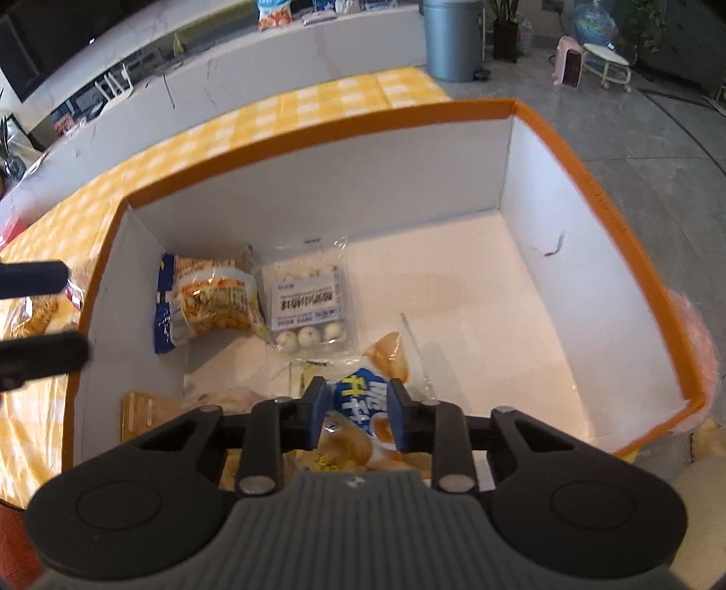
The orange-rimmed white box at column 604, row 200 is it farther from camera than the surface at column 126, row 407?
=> no
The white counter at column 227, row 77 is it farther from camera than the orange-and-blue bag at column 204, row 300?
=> yes
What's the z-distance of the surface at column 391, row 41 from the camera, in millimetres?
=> 1137 mm
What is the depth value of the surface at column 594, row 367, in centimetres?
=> 17.2 cm
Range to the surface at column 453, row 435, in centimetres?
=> 7.7 cm
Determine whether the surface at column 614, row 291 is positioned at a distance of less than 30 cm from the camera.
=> yes
